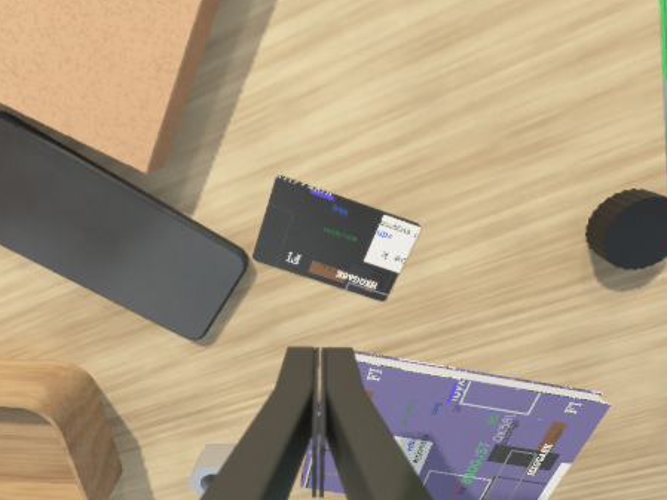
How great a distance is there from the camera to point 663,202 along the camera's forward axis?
0.649 feet

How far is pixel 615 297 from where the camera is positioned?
23.7cm

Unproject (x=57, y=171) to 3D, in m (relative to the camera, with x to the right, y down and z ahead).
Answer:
(-0.145, -0.041, 0.200)

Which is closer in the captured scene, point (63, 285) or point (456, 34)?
point (456, 34)

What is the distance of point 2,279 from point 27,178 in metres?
0.08

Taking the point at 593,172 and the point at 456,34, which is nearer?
the point at 456,34

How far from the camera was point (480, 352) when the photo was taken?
254mm

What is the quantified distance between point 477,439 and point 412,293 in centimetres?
12.5

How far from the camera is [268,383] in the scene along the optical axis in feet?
0.87

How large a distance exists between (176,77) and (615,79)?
0.675 ft

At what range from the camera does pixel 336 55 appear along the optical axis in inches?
7.34

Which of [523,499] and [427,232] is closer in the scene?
[427,232]

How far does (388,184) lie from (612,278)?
0.15m

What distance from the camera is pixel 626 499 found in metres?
0.31

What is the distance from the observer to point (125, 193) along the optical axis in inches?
8.05

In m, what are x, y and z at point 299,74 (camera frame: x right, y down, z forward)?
(-0.017, -0.085, 0.190)

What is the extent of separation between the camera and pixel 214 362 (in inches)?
10.19
